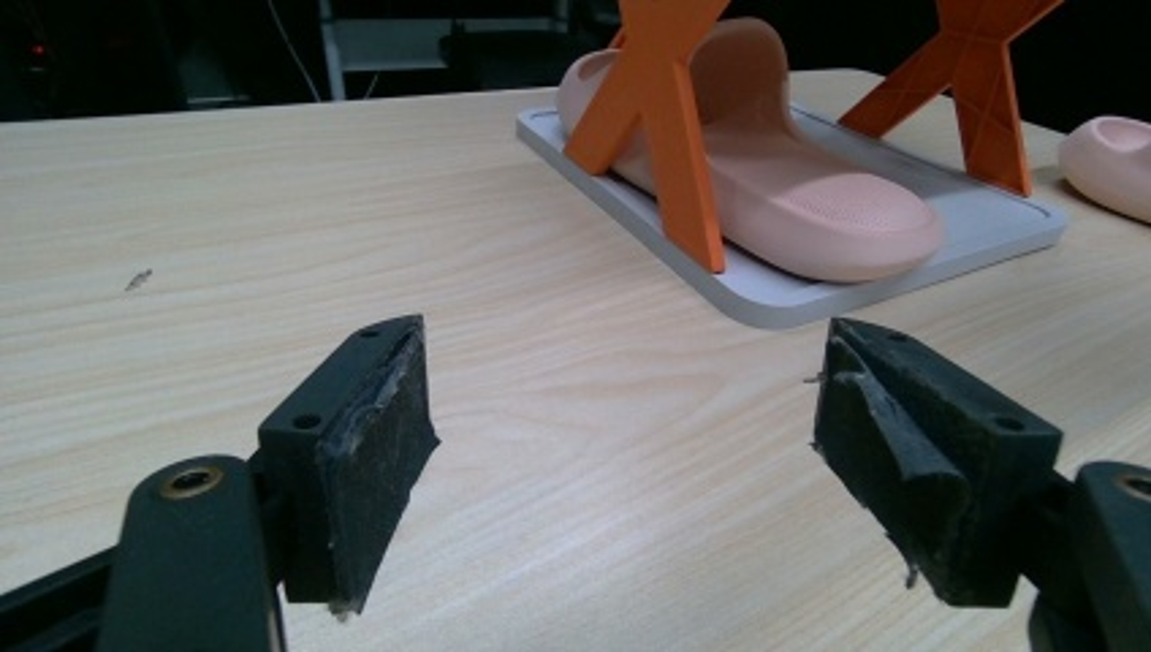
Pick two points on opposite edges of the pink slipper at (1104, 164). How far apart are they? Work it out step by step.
True span ≈ 5.7 cm
Edge pixels: (1104, 118), (1104, 205)
Span in the image = 205 − 118 = 87 px
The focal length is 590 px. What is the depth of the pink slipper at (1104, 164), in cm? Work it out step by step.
Depth = focal length × true span ÷ span in the image = 590 × 5.7 ÷ 87 = 38.7 cm
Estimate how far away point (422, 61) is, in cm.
183.4
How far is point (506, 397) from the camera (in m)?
0.203
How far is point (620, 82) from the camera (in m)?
0.284
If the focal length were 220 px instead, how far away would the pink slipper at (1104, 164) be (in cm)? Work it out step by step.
Depth = focal length × true span ÷ span in the image = 220 × 5.7 ÷ 87 = 14.4 cm
